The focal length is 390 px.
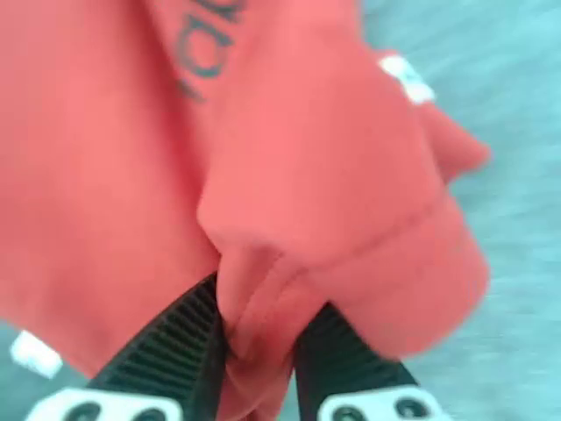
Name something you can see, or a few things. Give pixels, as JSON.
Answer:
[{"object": "red shirt", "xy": [289, 167]}]

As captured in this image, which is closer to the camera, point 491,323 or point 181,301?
point 181,301

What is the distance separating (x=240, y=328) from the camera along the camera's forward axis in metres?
0.108

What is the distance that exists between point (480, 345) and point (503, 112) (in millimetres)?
123

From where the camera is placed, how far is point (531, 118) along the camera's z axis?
154mm

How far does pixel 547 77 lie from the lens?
147 mm

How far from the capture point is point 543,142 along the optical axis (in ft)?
0.523

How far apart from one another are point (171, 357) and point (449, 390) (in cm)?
18.5

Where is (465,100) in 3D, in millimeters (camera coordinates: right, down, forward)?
(64, -40, 145)

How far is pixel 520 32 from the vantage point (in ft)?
0.449

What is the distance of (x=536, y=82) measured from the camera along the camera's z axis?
0.481 ft

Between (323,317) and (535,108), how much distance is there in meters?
0.118

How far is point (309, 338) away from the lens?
3.91 inches

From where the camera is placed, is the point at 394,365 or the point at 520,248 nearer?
the point at 394,365

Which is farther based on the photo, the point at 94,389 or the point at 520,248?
the point at 520,248

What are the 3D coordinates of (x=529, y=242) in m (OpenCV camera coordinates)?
(0.110, 0.014, 0.182)

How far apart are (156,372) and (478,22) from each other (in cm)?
14.2

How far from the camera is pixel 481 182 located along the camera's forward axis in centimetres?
16.3
